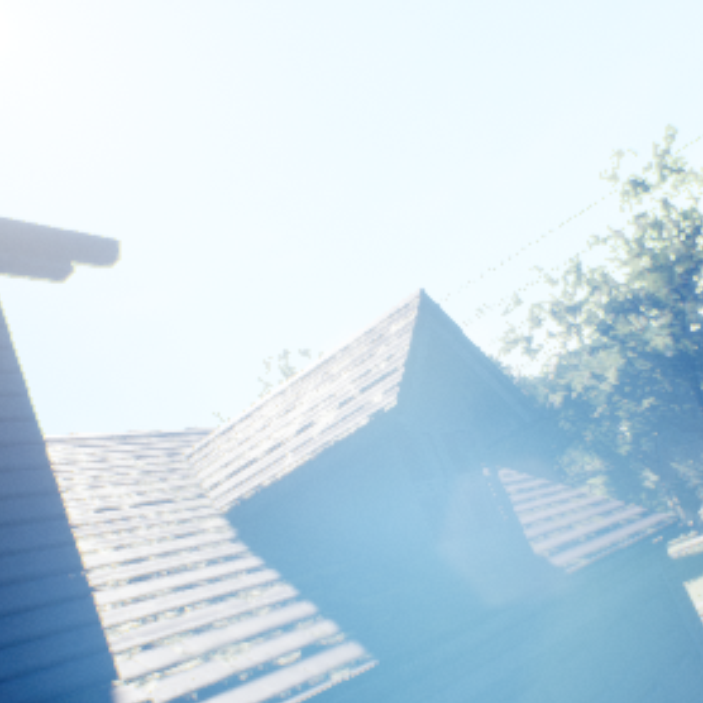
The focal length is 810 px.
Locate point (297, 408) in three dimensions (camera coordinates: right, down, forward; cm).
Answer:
(-61, 73, 962)

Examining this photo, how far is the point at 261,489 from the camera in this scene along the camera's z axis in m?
8.66

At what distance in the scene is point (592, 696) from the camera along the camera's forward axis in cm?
849

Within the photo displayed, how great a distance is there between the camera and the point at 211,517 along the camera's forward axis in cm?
888

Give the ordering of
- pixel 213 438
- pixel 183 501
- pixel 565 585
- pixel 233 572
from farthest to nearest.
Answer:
pixel 213 438 > pixel 183 501 > pixel 565 585 > pixel 233 572

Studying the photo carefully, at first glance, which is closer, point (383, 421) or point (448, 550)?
point (383, 421)

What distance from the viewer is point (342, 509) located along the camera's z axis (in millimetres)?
8623

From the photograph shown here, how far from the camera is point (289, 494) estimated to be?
27.2 feet

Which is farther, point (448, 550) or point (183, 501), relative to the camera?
point (183, 501)

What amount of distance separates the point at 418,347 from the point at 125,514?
3546 millimetres

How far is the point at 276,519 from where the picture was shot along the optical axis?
9161 millimetres

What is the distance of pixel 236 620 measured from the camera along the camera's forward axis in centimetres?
625

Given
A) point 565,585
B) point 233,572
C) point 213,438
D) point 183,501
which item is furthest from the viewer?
point 213,438

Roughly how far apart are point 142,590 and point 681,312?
39.6 m

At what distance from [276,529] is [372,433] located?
196cm

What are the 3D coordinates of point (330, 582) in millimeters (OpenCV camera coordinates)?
(-182, 2189, 7390)

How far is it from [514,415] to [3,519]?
660cm

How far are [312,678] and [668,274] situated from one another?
38.5 metres

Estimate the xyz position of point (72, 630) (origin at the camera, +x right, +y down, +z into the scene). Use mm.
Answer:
(-1581, 1618, 4594)

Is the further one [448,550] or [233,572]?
[448,550]

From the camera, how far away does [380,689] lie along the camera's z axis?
5.50 metres

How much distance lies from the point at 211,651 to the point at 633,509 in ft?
29.8

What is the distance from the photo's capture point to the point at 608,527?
11.3 metres
